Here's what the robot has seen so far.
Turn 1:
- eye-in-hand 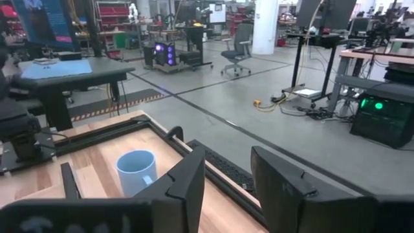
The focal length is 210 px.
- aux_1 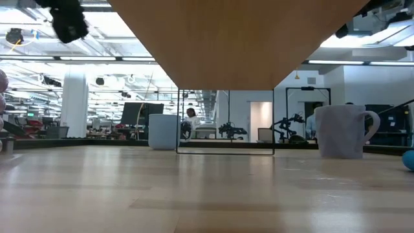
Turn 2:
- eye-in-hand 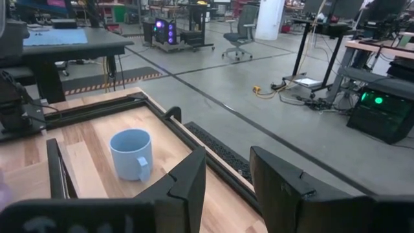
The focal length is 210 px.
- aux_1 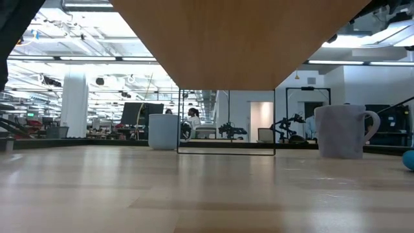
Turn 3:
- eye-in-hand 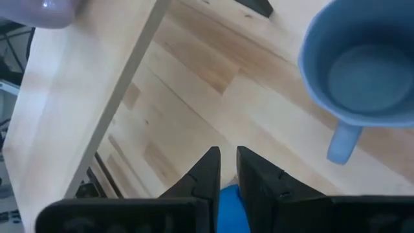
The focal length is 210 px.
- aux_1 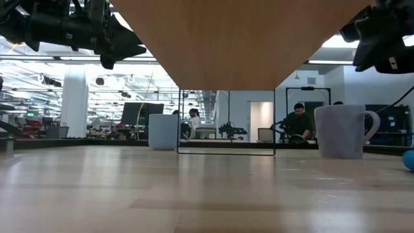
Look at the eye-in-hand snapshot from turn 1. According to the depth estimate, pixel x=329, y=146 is 2.11 m from the camera.
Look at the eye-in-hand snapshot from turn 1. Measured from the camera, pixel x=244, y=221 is 0.44 m away.
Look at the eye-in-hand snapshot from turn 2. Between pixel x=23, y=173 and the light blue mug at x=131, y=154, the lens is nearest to pixel x=23, y=173.
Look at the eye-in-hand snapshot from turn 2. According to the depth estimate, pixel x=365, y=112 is 2.21 m from the camera.
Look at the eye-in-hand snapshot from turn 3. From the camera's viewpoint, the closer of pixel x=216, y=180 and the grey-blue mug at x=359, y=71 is pixel x=216, y=180.
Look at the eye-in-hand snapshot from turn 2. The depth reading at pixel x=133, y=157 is 0.42 m.
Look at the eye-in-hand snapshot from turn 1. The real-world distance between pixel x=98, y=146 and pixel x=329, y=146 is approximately 2.14 m.
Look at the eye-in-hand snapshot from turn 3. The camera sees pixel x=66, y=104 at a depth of 0.23 m.
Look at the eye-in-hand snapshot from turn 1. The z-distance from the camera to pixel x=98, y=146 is 0.69 m.
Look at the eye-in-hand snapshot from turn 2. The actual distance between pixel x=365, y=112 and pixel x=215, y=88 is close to 1.83 m.
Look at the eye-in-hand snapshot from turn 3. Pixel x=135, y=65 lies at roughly 0.17 m from the camera.
